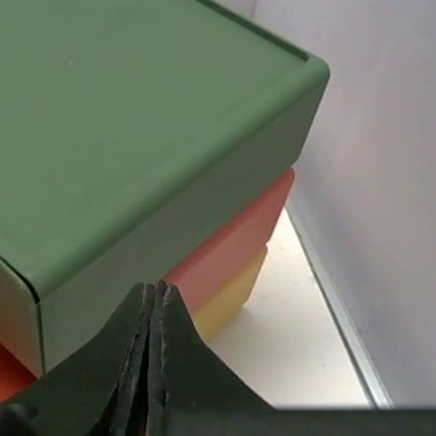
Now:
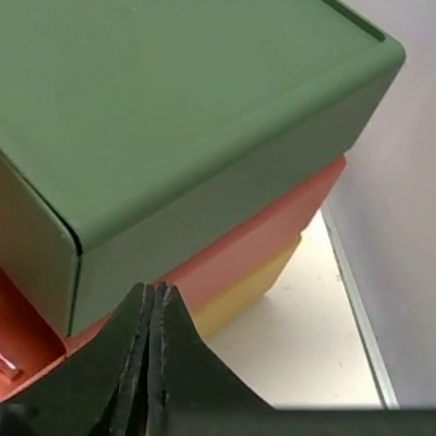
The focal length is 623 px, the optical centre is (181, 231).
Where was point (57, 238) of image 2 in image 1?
[16, 289]
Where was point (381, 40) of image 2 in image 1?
[305, 60]
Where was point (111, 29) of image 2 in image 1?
[50, 85]
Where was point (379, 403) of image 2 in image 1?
[367, 401]
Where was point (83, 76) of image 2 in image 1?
[26, 135]
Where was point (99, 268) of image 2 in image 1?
[60, 310]
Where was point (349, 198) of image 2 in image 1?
[315, 201]
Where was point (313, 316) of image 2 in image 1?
[293, 321]
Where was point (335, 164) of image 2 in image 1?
[283, 177]
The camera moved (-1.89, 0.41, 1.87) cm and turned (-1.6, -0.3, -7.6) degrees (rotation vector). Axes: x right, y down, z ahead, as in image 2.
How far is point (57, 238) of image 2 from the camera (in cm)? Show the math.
Same point in image 1: (16, 289)
Lens distortion: small
With the camera's turn undone = (16, 289) rotated by (1.6, 0.3, 7.6) degrees = (15, 249)
Disparity in x = 15 - 57 = -42 px
Pixels from centre = 15 - 181 = -166 px
Depth = (focal length * move right - pixels from centre * move ahead) / disparity = (623 * (-1.89) - (-166) * 1.87) / (-42) = (-1177.47 - (-310.42)) / (-42) = -867.05 / (-42) = 20.6 cm
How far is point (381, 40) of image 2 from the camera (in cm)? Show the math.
Same point in image 1: (305, 60)
Lens distortion: small
With the camera's turn undone = (305, 60) rotated by (1.6, 0.3, 7.6) degrees = (332, 59)
Disparity in x = 332 - 381 = -49 px
Pixels from centre = 332 - 181 = 151 px
Depth = (focal length * move right - pixels from centre * move ahead) / disparity = (623 * (-1.89) - 151 * 1.87) / (-49) = (-1177.47 - 282.37) / (-49) = -1459.84 / (-49) = 29.8 cm
